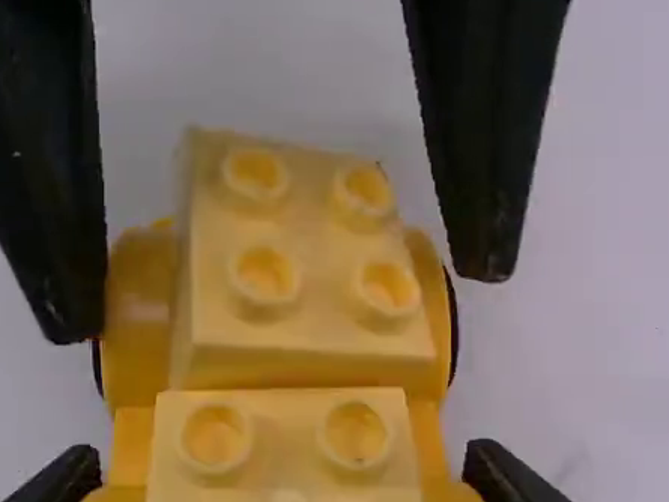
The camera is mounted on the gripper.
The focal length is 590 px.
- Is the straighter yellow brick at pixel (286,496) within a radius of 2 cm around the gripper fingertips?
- No
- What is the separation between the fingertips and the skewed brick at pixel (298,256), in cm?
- 3.9 cm
